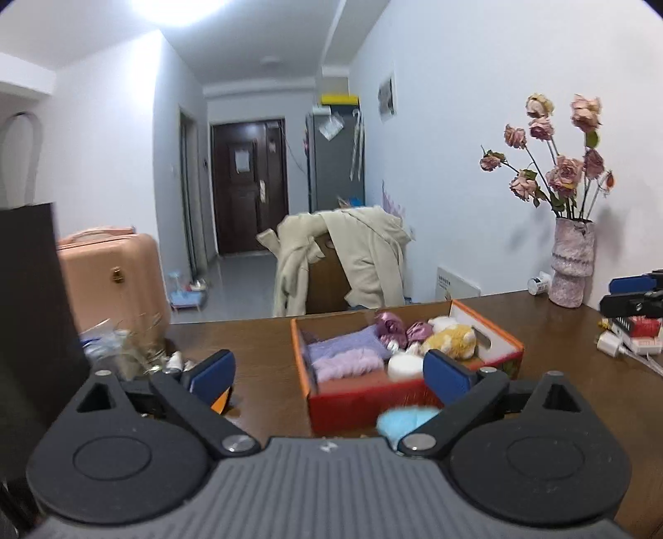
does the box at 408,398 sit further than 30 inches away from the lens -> No.
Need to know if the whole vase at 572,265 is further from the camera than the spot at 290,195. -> No.
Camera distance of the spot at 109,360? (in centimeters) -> 40.5 centimeters.
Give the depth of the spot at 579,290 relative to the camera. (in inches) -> 25.5 inches.
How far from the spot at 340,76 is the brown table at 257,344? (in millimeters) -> 3698 millimeters.
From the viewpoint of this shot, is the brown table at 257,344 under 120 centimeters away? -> Yes.
